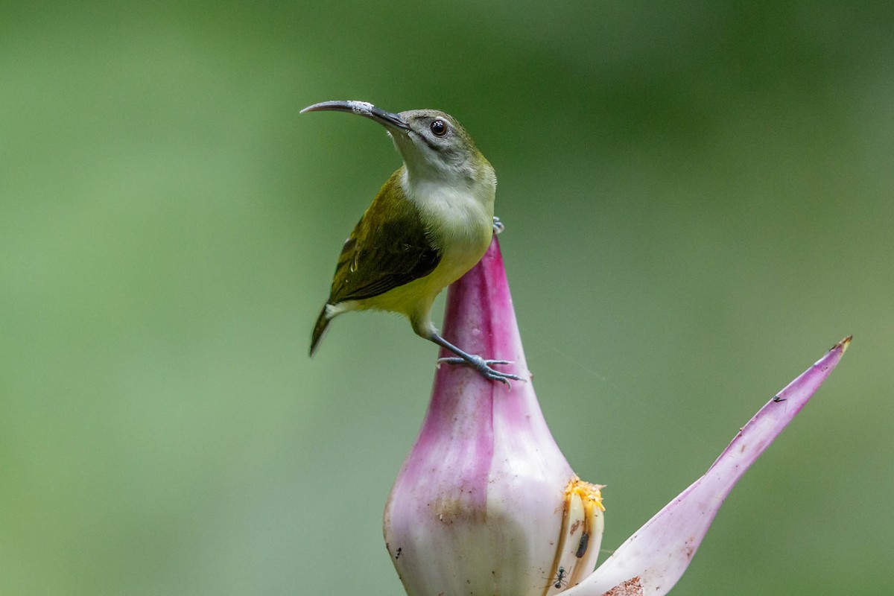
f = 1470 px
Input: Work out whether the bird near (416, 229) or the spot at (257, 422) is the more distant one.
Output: The spot at (257, 422)
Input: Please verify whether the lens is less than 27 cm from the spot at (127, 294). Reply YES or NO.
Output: NO
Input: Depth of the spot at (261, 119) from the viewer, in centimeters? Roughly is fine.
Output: 65 cm
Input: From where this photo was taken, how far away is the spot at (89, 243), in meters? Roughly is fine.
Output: 0.65 m
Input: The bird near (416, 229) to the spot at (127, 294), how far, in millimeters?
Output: 207 mm
